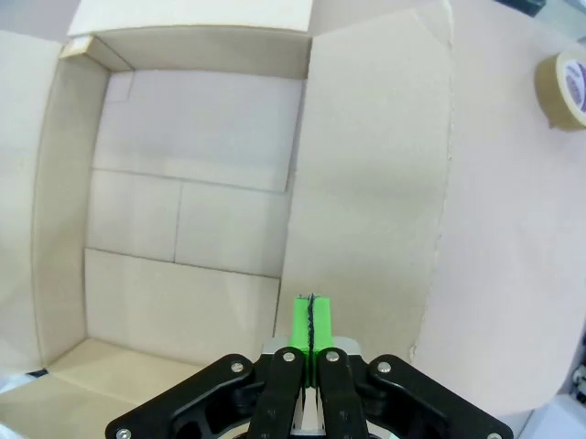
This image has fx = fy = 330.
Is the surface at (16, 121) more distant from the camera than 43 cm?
No

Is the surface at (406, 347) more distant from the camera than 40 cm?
No

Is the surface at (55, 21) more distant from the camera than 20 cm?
Yes

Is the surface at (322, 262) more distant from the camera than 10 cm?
Yes

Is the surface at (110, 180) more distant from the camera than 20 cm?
Yes

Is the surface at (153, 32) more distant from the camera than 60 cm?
No

